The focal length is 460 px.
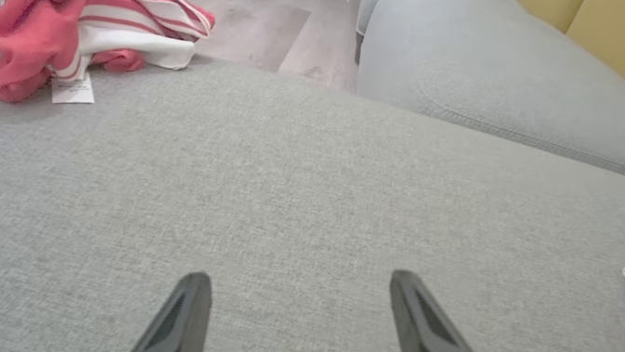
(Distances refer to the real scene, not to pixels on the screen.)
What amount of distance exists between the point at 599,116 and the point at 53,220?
28.84 inches

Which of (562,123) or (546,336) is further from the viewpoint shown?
(562,123)

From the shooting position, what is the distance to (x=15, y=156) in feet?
0.784

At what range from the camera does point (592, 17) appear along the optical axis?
4.757 ft

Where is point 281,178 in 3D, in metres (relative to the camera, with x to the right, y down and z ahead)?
(-0.018, 0.002, 0.274)

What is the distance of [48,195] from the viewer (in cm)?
21.9

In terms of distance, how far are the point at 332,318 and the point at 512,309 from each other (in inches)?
3.83

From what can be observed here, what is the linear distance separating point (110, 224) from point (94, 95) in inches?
5.48

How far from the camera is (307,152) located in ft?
1.015

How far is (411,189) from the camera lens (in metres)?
0.300

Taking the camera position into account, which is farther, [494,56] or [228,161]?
[494,56]

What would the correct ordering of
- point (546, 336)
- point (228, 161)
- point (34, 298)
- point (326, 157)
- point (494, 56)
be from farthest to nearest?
1. point (494, 56)
2. point (326, 157)
3. point (228, 161)
4. point (546, 336)
5. point (34, 298)

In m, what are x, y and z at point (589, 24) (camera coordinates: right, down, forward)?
(0.833, -0.452, 1.454)

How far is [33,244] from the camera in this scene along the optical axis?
19.1cm

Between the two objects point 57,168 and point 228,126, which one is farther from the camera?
point 228,126

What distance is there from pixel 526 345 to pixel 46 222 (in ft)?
0.761

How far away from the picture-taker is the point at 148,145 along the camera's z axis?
0.273 m

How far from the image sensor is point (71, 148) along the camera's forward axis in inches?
10.06

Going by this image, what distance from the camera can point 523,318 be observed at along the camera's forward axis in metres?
0.221

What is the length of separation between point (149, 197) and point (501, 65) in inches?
26.66

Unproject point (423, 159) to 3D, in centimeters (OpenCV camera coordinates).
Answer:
(8.1, -1.1, 34.3)

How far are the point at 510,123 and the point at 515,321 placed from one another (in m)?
0.459

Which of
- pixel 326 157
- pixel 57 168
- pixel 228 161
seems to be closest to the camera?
pixel 57 168
